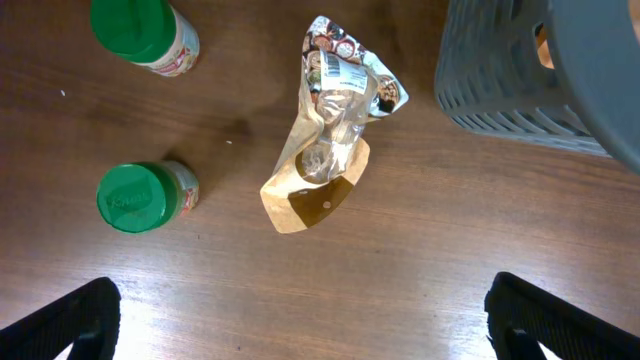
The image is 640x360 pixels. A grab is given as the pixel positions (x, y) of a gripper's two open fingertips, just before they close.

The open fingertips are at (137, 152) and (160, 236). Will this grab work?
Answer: Yes

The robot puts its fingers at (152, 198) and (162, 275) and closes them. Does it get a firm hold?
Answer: No

